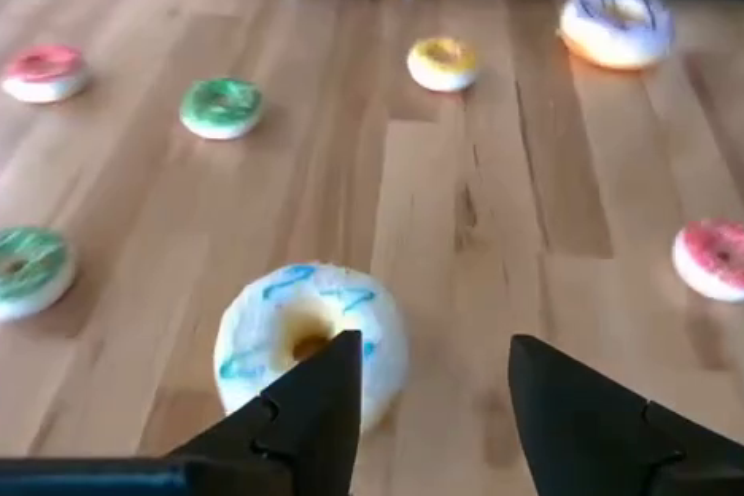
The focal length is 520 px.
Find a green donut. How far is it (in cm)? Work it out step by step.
Position in the image: (221, 107)
Endpoints: (180, 108), (259, 108)
Apparent span = 259 − 180 = 79 px
True span ≈ 5.0 cm
Depth = focal length × true span / apparent span = 520 × 5.0 / 79 = 32.9 cm
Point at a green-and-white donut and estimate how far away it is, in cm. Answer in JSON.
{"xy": [16, 272], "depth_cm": 24.3}
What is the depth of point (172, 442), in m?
0.219
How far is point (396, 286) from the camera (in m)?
0.272
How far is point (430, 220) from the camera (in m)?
0.300
